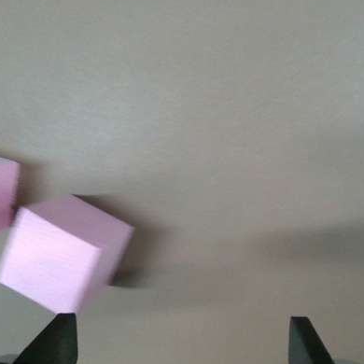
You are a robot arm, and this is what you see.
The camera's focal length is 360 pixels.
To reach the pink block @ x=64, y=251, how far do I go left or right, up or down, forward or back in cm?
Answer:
Left 8.5 cm / up 1.9 cm / forward 8.1 cm.
